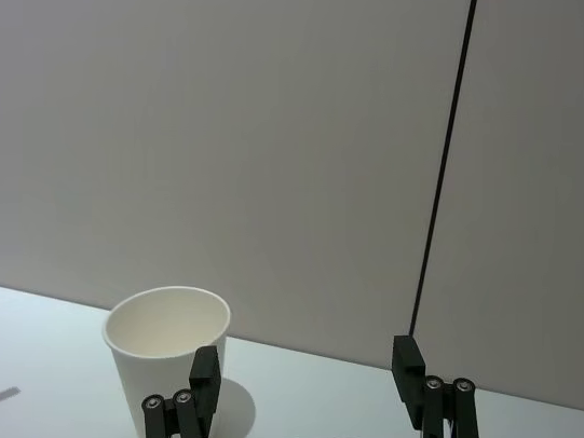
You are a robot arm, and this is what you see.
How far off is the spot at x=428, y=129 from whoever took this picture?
32.2 centimetres

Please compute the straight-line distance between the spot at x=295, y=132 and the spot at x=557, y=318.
26.9 centimetres

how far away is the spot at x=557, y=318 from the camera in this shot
34.9 centimetres

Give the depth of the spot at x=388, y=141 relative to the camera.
33.5 centimetres

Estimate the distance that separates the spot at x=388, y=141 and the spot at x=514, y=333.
20.3 centimetres

